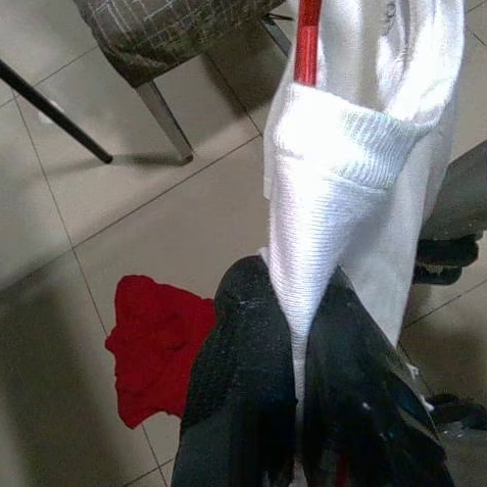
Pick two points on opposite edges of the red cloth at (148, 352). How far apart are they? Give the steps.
Actual size ≈ 31.5 cm
Endpoints: (124, 423), (172, 286)
Apparent size = √((172 − 124)² + (423 − 286)²) = 145 px
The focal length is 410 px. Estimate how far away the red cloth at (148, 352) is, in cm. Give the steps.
Distance from the camera = focal length × actual size ÷ apparent size = 410 × 31.5 ÷ 145 = 89.1 cm
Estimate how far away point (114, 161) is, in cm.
107.4
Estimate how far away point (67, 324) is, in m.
0.985
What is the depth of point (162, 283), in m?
0.970
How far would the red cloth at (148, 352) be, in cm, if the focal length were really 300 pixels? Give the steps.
Distance from the camera = focal length × actual size ÷ apparent size = 300 × 31.5 ÷ 145 = 65.2 cm
